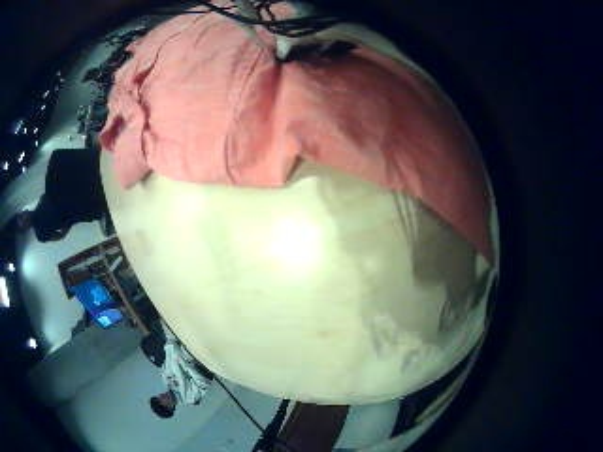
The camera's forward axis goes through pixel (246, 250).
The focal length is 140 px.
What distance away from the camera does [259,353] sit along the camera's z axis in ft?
0.40

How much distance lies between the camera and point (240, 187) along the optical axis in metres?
0.07

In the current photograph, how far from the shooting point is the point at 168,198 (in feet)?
0.33

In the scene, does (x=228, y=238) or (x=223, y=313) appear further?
(x=223, y=313)

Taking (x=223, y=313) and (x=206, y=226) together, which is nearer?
(x=206, y=226)

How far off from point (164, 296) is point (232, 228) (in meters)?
0.20

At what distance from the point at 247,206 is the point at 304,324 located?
7.8 centimetres

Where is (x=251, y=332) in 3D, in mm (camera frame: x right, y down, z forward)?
(4, 71, 111)

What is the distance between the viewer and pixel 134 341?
1.56 metres

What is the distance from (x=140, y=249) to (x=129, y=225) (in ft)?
0.16

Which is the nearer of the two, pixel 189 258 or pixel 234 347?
pixel 189 258

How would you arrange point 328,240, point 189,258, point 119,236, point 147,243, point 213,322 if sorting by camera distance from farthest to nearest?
point 119,236, point 147,243, point 213,322, point 189,258, point 328,240

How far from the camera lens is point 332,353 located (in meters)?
0.07

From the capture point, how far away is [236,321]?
0.12 meters

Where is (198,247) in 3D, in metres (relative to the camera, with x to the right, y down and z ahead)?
(-0.036, -0.002, 0.102)

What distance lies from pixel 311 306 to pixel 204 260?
8.0 cm

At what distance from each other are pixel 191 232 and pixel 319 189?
0.288 feet

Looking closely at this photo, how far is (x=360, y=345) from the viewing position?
0.06 m

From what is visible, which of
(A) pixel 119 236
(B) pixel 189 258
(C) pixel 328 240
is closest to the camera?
(C) pixel 328 240

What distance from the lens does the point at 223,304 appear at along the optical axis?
115 mm

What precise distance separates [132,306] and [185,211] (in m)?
1.08

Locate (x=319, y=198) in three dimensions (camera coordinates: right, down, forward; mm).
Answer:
(29, -21, 50)

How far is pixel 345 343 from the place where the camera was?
0.07m
